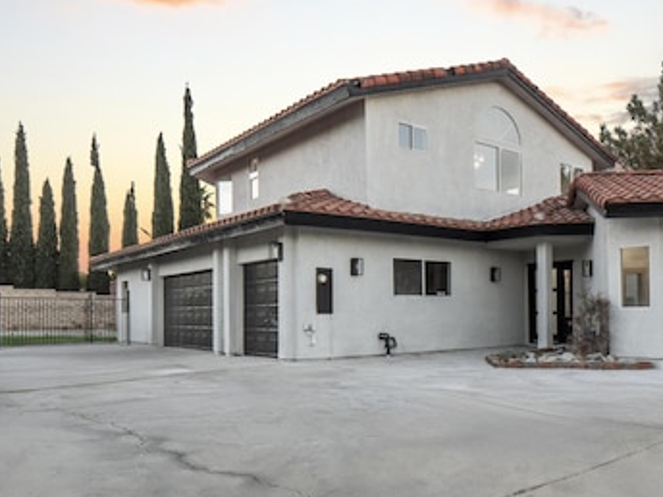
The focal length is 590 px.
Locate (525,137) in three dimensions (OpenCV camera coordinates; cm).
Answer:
(642, -367, 1937)

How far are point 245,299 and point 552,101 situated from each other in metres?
11.8

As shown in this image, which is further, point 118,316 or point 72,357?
point 118,316

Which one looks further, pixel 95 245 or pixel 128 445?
pixel 95 245

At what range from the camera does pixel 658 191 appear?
12.7 meters

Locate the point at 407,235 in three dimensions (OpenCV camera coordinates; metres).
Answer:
(2.01, -0.31, 15.44)

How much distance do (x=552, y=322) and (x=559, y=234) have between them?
287 cm

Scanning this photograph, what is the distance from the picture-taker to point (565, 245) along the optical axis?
16.1 metres

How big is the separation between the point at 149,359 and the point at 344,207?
6205 mm

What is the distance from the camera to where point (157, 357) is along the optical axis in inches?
646

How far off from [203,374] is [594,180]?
10.7 m

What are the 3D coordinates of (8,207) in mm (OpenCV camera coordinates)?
(-20016, -2301, 42768)

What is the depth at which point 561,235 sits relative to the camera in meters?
15.0

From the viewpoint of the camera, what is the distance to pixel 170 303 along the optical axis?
21.2m

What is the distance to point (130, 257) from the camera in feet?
74.6

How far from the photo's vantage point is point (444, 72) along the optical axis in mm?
16921

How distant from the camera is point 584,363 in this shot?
11382 mm

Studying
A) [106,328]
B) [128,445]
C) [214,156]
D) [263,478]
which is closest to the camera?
[263,478]

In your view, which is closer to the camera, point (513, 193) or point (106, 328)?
point (513, 193)

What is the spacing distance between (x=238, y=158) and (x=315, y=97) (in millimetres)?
6161

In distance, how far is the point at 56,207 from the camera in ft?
145

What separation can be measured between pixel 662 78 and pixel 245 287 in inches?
904

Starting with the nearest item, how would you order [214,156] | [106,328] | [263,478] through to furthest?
[263,478]
[214,156]
[106,328]
